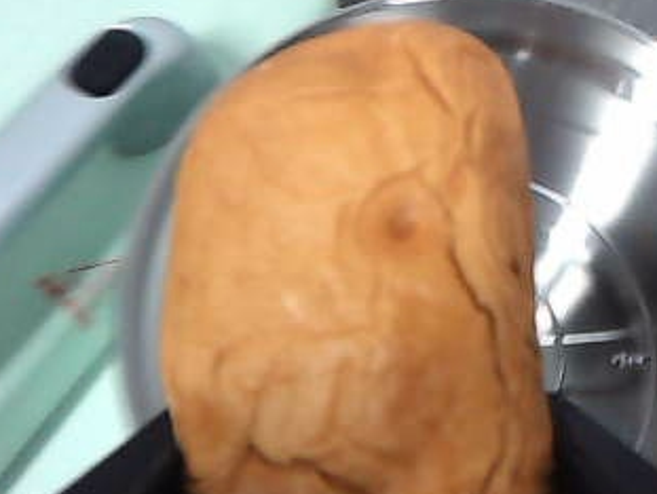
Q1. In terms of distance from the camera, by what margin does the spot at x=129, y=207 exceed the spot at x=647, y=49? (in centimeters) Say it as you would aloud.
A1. Six centimetres.

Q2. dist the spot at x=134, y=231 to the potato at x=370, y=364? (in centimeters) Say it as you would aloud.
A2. Twelve centimetres.

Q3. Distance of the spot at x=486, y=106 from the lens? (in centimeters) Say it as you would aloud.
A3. Twelve centimetres.

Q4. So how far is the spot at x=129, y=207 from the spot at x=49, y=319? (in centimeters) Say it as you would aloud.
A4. Four centimetres.

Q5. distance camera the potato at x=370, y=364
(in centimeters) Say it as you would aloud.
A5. Ten centimetres.

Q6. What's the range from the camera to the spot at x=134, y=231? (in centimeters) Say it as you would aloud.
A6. Twenty-two centimetres.

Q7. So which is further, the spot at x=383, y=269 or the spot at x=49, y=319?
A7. The spot at x=49, y=319.

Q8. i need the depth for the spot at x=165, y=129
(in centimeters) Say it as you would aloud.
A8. Twenty-seven centimetres.

